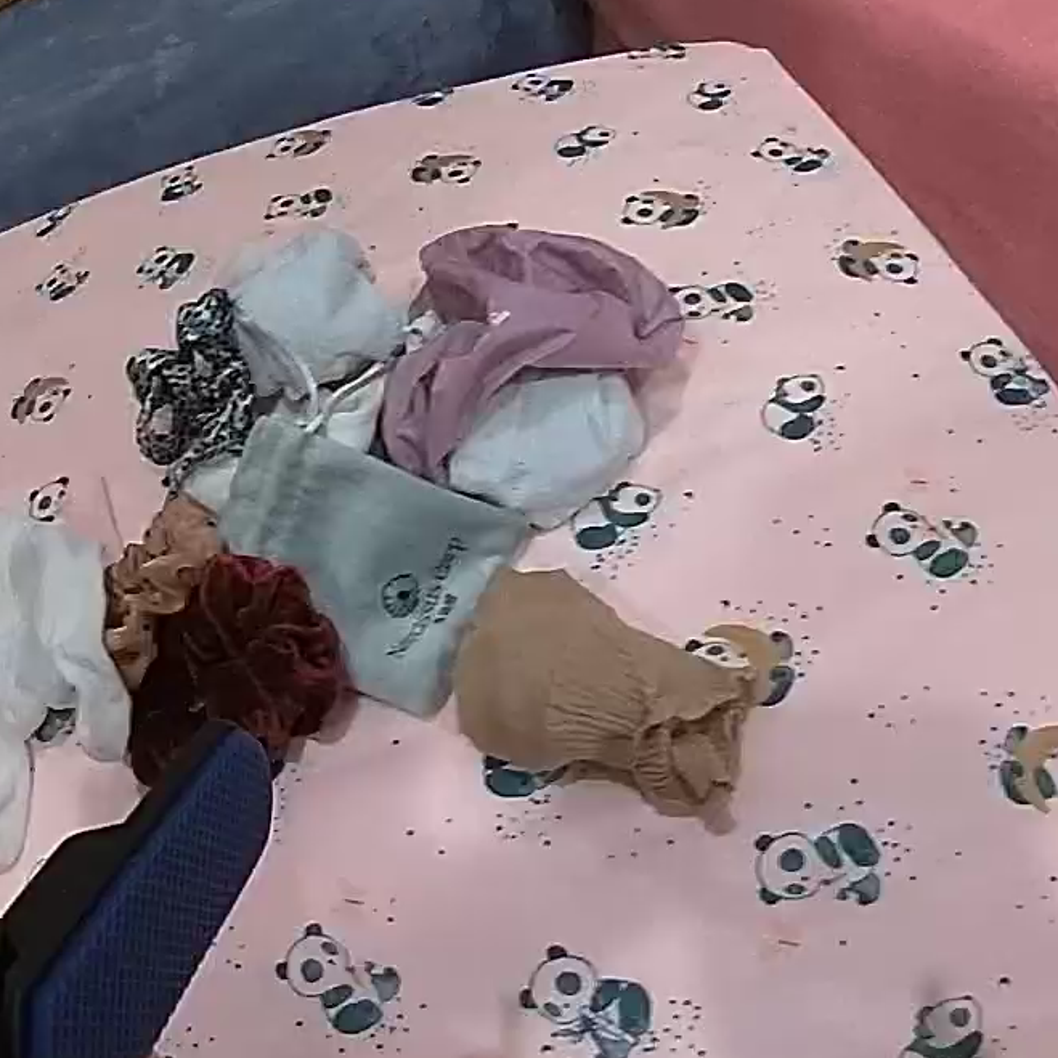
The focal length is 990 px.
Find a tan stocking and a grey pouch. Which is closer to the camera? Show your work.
Tan stocking: at (607, 707), depth ≈ 25.3 cm
Grey pouch: at (382, 559), depth ≈ 30.1 cm
Comparison: 25.3 < 30.1
Closer: tan stocking
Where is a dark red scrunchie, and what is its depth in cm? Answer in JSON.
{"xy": [238, 655], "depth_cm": 26.5}
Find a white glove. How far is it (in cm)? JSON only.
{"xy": [13, 655], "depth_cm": 27.0}
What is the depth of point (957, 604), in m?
0.301
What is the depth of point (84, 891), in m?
0.074
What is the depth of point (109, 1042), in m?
0.068
